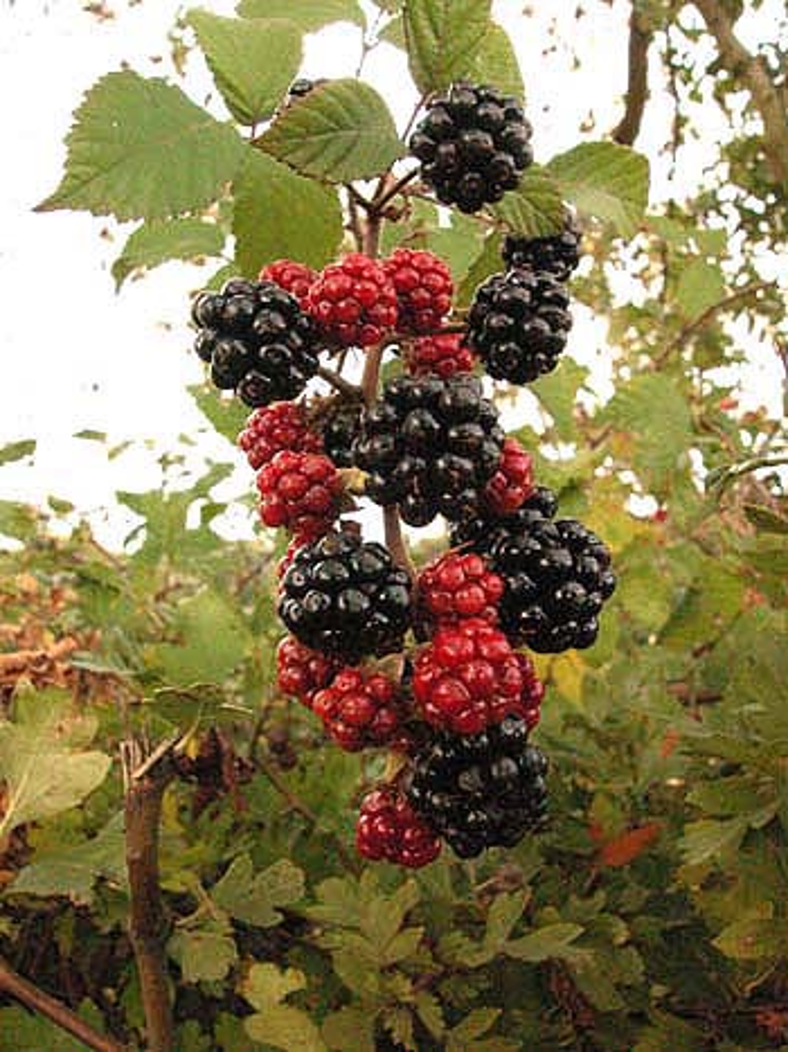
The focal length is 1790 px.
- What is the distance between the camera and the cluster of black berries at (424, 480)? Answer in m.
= 0.262
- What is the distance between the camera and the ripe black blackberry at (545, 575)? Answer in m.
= 0.271
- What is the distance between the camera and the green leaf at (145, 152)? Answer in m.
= 0.281
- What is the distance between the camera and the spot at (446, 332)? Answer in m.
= 0.278
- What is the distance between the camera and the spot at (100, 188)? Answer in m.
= 0.276
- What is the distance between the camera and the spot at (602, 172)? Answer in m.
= 0.294
